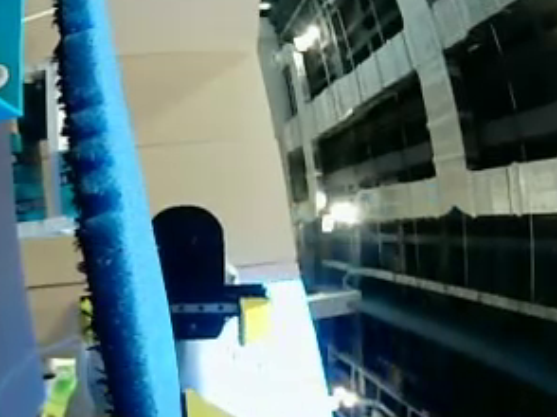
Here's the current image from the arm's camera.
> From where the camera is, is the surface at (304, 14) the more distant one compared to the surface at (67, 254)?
yes
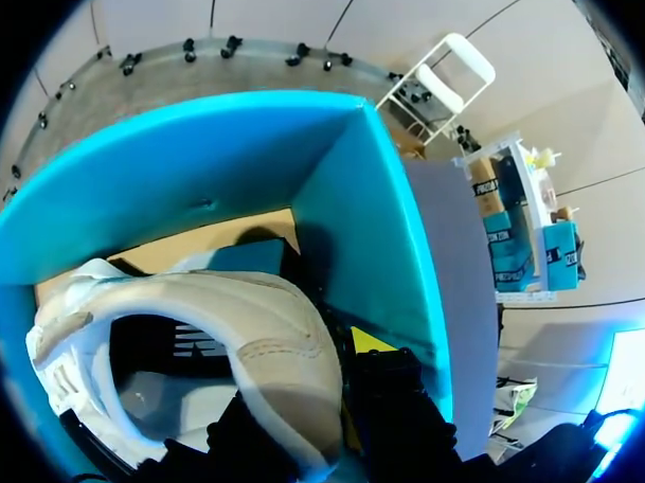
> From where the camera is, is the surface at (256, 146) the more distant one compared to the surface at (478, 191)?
no
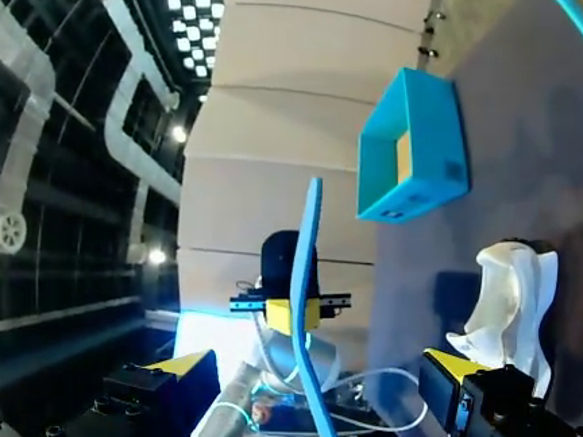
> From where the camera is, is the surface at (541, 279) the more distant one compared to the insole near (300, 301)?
yes
